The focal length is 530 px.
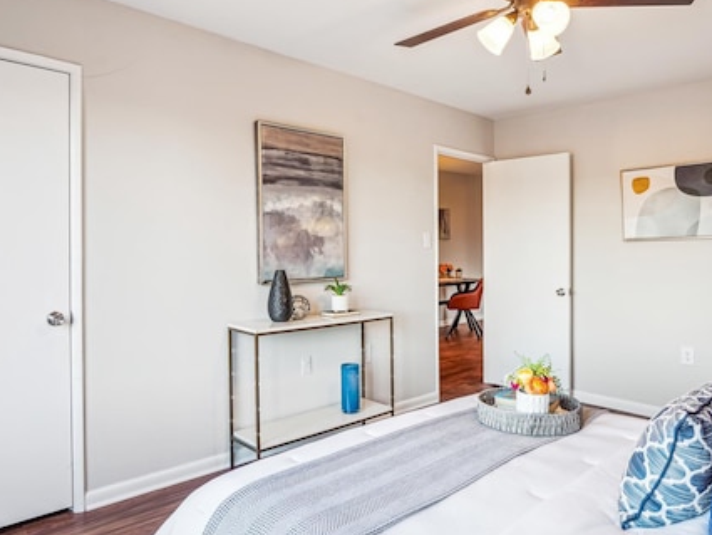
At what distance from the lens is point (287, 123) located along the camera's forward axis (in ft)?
10.7

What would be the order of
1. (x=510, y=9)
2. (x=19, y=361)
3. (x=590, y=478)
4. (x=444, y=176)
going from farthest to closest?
1. (x=444, y=176)
2. (x=19, y=361)
3. (x=510, y=9)
4. (x=590, y=478)

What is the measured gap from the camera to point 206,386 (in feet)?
9.69

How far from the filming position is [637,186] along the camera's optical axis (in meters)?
3.76

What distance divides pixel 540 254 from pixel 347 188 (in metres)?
1.74

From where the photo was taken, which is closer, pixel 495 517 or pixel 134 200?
pixel 495 517

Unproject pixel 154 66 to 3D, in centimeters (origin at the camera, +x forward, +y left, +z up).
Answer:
(272, 101, 102)

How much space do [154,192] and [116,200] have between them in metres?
0.19

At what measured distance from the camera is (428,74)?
138 inches

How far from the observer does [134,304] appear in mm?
2692

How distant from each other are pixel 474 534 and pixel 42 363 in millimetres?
2058

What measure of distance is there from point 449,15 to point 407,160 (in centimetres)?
146

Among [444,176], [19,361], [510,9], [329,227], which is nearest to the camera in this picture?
[510,9]

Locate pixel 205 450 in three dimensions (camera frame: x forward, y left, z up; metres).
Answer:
(2.97, 0.81, -0.99)

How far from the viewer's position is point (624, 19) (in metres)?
2.57

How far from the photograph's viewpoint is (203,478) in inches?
115

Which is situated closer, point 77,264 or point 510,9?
point 510,9

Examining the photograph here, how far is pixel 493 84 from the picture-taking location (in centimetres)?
369

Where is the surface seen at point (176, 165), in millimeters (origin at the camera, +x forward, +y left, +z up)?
(2799, 920, 532)

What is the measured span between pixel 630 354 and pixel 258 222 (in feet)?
9.40

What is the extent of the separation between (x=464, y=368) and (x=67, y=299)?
12.5ft

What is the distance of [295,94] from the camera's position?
329 cm

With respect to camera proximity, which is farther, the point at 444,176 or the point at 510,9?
the point at 444,176
